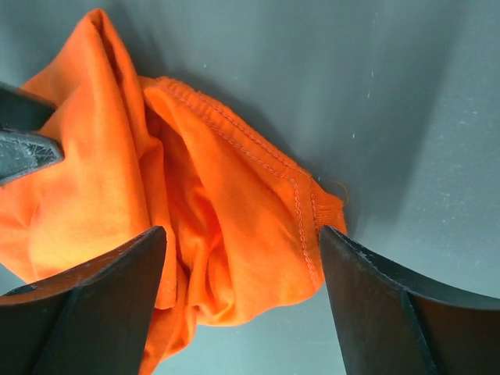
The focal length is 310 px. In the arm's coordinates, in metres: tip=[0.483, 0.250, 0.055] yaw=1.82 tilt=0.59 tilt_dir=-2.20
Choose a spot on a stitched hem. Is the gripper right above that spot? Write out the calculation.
Stitched hem: at (266, 167)
Where the gripper would land: (245, 227)
Offset right in the picture ≈ 0.005 m
Offset up in the picture ≈ 0.029 m
Picture right, in the arm's axes = (cos(yaw), sin(yaw)) = (cos(1.82), sin(1.82)) = (-0.247, 0.969)
Picture up, in the arm's axes = (-sin(yaw), cos(yaw)) = (-0.969, -0.247)
Move = offset right × picture right + offset up × picture up = 0.005 × (-0.247, 0.969) + 0.029 × (-0.969, -0.247) = (-0.029, -0.002) m
New position = tip + move = (0.483, 0.250) + (-0.029, -0.002) = (0.454, 0.248) m
Distance to move = √((-0.029)² + (-0.002)²) = 0.029 m
Lined up (within 0.02 m)? 0.029 ≥ 0.02, so no
